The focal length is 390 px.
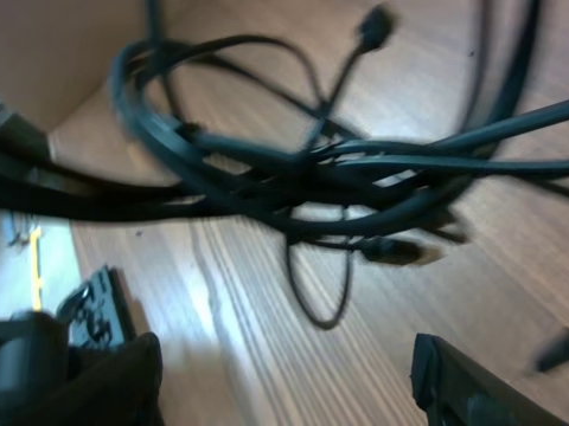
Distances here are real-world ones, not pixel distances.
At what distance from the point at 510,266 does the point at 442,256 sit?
5.3cm

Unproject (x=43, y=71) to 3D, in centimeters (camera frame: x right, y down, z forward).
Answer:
(-42.4, -24.9, 67.8)

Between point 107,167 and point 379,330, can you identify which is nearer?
point 379,330

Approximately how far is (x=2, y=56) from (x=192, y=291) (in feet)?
1.764

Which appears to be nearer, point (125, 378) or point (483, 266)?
point (125, 378)

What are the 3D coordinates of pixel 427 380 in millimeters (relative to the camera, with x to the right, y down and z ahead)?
(33, 39, 89)

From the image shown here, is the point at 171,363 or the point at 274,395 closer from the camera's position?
the point at 274,395

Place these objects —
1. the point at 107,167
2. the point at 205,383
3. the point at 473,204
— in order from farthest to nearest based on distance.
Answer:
1. the point at 107,167
2. the point at 205,383
3. the point at 473,204

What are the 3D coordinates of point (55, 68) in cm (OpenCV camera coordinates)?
(-40.5, -25.7, 68.3)

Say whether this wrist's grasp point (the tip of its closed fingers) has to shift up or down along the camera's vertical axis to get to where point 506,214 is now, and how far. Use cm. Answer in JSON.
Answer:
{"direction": "up", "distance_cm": 3.3}

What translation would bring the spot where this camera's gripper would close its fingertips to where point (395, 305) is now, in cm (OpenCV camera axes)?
(9.7, 4.8, 24.4)

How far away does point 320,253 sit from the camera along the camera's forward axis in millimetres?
391

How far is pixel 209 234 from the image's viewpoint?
466 millimetres

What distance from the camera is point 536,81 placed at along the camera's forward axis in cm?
36.5

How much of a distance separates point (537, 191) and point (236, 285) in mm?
303

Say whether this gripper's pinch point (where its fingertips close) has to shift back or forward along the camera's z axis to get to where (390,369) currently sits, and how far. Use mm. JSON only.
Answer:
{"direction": "forward", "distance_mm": 225}

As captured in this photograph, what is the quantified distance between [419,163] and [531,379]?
0.282 metres

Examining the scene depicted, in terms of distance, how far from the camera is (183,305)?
17.37 inches

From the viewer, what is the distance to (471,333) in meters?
0.305

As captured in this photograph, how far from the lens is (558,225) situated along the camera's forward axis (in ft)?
1.011

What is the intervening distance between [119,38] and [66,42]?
85 millimetres

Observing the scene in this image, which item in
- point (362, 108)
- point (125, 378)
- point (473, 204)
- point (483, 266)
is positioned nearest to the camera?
point (125, 378)

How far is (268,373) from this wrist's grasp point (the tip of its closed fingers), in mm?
296

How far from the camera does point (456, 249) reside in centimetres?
33.5

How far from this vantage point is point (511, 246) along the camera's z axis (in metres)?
0.317

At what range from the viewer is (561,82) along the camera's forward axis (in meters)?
0.354
